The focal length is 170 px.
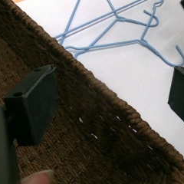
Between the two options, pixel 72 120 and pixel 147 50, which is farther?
pixel 147 50

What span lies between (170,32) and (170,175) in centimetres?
35.0

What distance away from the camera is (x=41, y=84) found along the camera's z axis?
0.09m

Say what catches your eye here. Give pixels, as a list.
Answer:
- hangers (114, 42)

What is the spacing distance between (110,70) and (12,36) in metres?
0.16

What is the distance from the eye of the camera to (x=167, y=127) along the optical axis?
0.24 metres

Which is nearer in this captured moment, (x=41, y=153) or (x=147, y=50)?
(x=41, y=153)

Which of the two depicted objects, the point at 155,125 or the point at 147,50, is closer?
the point at 155,125

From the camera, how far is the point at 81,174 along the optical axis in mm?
198

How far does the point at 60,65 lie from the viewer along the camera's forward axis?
16.4cm

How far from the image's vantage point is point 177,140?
0.753 feet

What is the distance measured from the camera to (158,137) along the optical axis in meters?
0.11

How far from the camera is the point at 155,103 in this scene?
0.860 feet

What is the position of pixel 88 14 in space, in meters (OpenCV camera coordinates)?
(-0.007, -0.176, 0.380)

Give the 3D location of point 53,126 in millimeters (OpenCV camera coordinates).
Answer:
(-52, 47, 229)

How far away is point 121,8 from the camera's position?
403 millimetres

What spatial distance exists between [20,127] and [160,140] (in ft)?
0.28
